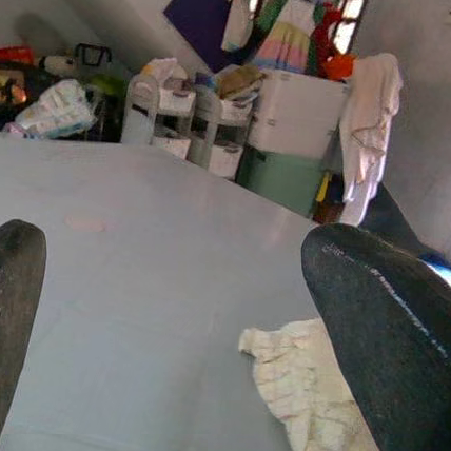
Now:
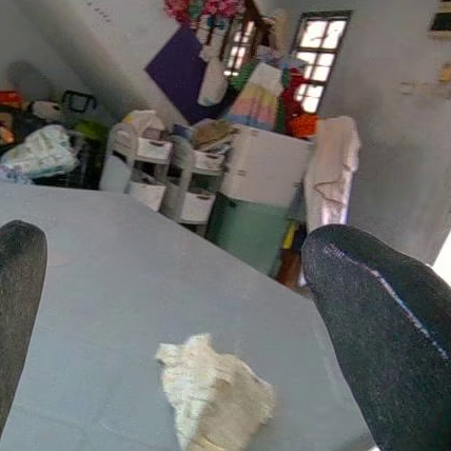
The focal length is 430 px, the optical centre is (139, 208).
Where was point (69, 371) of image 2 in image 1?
[131, 376]
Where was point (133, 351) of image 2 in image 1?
[207, 340]
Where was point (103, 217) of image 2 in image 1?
[136, 173]
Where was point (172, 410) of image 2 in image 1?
[279, 425]
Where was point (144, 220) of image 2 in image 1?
[182, 175]
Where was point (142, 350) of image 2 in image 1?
[218, 338]
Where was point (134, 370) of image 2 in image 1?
[214, 368]
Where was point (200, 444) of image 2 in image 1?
out of view
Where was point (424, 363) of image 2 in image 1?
on the gripper
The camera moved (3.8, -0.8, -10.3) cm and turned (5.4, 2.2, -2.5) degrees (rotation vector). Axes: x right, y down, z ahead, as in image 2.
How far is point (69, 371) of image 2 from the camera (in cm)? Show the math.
Same point in image 1: (131, 376)
Lens distortion: small
With the camera's turn undone = (131, 376) rotated by (-5.4, -2.2, 2.5) degrees = (105, 424)
Disparity in y = 424 - 371 = 53 px
Pixels from centre = 424 - 208 = 216 px
Depth = (focal length × move down - pixels from centre × move ahead) / disparity = (430 × (-0.8) - 216 × (-10.3)) / 53 = (-344 - (-2224.8)) / 53 = 1880.8 / 53 = 35.5 cm
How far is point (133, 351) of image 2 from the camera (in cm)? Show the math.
Same point in image 1: (207, 340)
Lens distortion: small
With the camera's turn undone = (207, 340) rotated by (-5.4, -2.2, 2.5) degrees = (185, 388)
Disparity in x = 185 - 133 = 52 px
Pixels from centre = 185 - 139 = 46 px
Depth = (focal length × move right - pixels from centre × move ahead) / disparity = (430 × 3.8 - 46 × (-10.3)) / 52 = (1634 - (-473.8)) / 52 = 2107.8 / 52 = 40.5 cm
